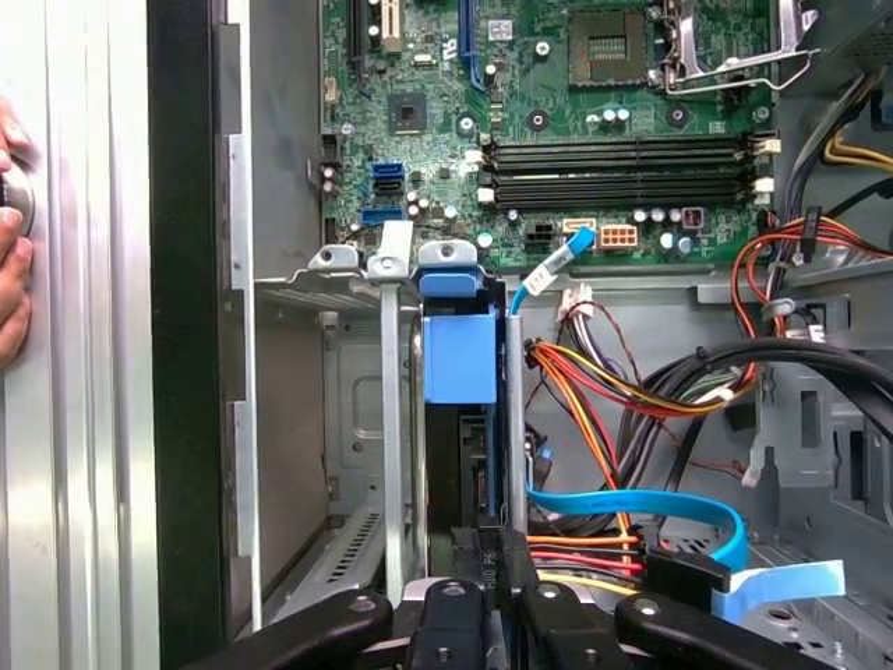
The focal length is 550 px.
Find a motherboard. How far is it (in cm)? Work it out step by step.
Pixel: (504, 124)
Edges: (323, 135), (770, 135)
Span in pixels = 770 - 323 = 447 px
Physical span ≈ 23.8 cm
Distance = focal length · physical span / span in pixels = 550 · 23.8 / 447 = 29.3 cm
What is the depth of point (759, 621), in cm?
21.4
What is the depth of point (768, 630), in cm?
20.8
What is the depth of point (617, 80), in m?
0.30
